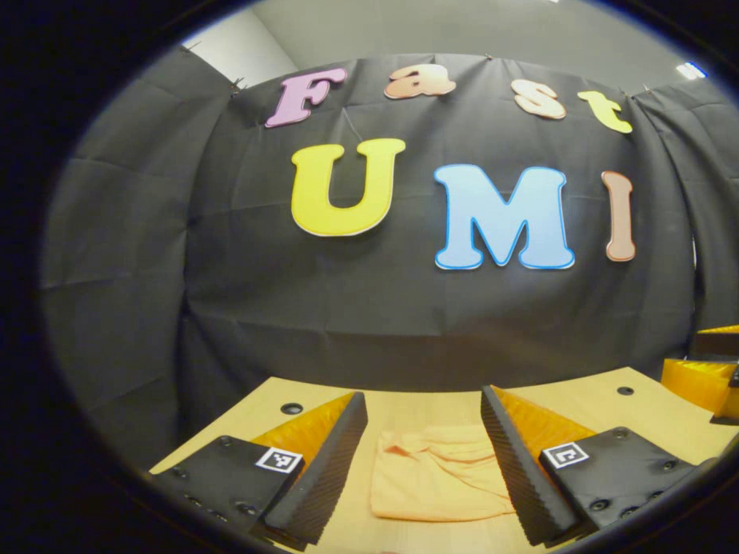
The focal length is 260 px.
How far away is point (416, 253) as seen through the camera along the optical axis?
0.614 meters

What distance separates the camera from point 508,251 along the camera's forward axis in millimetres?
552

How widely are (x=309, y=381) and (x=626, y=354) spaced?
1.023 metres

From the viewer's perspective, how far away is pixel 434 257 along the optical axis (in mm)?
602

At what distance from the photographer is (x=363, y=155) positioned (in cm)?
64.6

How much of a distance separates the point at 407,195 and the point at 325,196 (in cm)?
22.3

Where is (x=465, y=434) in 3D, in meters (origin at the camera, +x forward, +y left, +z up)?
(0.383, -0.169, -0.352)

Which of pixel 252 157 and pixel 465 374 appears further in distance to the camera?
pixel 252 157

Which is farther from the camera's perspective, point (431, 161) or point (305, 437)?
point (431, 161)

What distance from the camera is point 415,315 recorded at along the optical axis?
615mm

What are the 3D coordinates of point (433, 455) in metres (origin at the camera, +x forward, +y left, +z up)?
(0.339, -0.092, -0.360)

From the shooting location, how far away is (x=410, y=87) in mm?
602

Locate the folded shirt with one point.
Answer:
(437, 477)

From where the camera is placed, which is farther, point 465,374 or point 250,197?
point 250,197

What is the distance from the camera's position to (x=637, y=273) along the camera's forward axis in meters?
0.445

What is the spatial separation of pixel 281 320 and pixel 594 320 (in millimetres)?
902

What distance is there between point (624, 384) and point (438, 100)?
1.109 metres

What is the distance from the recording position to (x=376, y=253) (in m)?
0.638
